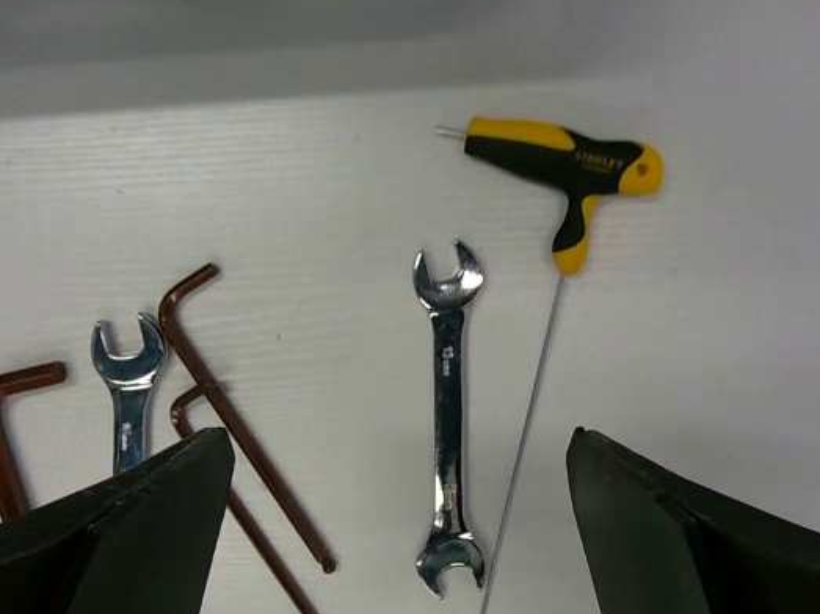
<question>If the image were rotated 180 degrees, which side would the yellow-black T-handle driver be on, right or left?</question>
<answer>left</answer>
<question>If the right half of the photo were blacked out, could you still see the yellow-black T-handle driver?</question>
<answer>no</answer>
